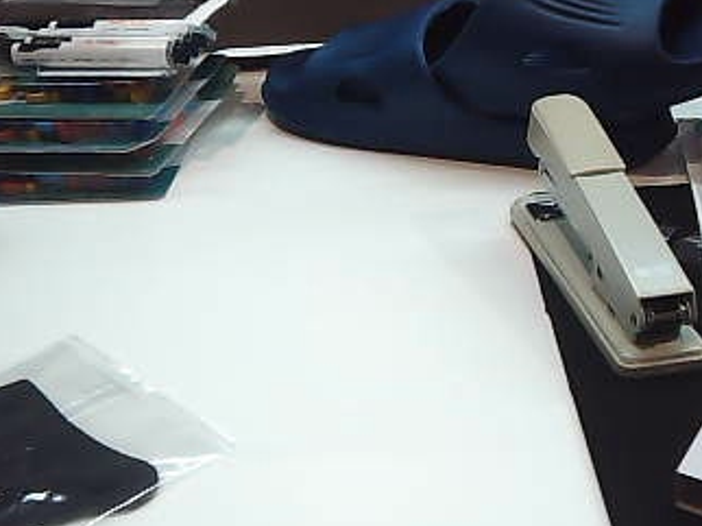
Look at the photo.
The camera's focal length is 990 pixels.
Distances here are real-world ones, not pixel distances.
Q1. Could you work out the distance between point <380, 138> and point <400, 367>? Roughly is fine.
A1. That's roughly 0.24 meters.

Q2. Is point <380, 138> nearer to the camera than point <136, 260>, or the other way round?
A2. Point <136, 260>, by the look of it.

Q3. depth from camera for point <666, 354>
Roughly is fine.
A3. Around 0.38 meters.

